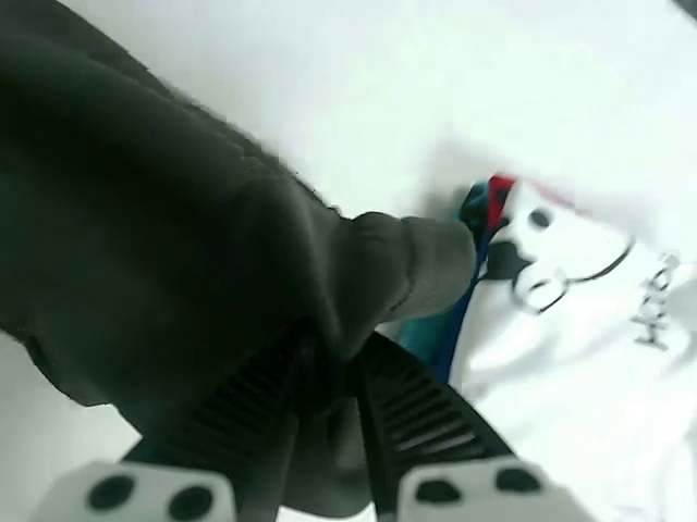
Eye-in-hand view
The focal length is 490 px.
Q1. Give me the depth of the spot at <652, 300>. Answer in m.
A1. About 0.251 m from the camera.

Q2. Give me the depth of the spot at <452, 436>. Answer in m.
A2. About 0.088 m from the camera.

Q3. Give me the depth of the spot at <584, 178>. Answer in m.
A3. About 0.322 m from the camera.

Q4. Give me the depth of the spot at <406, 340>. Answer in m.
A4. About 0.280 m from the camera.

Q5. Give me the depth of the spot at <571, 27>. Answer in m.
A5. About 0.320 m from the camera.

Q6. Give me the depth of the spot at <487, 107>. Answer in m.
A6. About 0.309 m from the camera.

